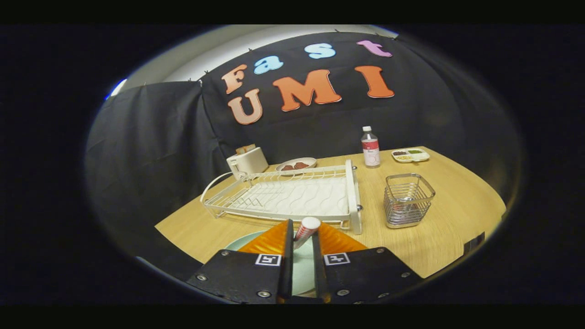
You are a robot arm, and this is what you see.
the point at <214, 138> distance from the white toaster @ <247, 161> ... 60.8cm
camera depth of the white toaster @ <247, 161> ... 69.0cm
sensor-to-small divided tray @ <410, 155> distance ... 48.9cm
